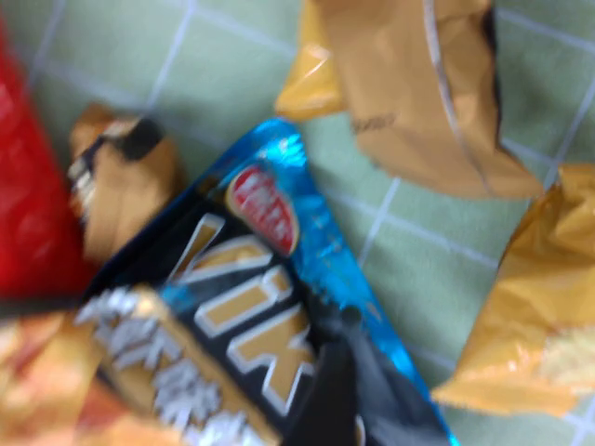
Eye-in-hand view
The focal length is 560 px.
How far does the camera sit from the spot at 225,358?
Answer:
17.0 centimeters
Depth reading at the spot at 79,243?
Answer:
20.0 centimeters
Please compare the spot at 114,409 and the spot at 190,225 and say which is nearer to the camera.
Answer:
the spot at 114,409
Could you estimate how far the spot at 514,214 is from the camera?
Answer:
20.8 centimeters
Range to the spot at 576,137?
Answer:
20.6 centimeters
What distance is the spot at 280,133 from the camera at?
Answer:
20.2 centimeters
